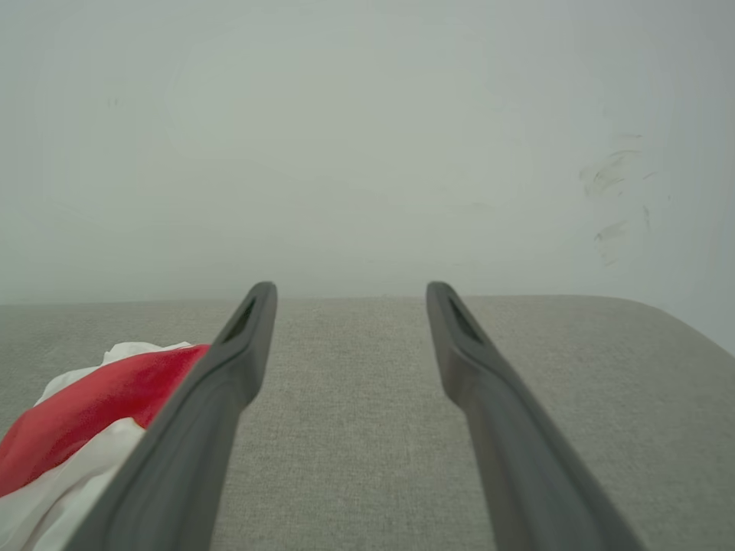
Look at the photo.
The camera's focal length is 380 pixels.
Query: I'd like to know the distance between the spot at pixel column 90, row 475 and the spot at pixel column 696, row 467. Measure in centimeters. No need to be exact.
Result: Approx. 37 centimetres.
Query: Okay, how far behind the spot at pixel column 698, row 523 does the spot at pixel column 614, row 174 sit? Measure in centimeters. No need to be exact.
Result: Approx. 36 centimetres.
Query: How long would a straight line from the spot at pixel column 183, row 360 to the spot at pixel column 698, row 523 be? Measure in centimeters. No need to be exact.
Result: Approx. 35 centimetres.
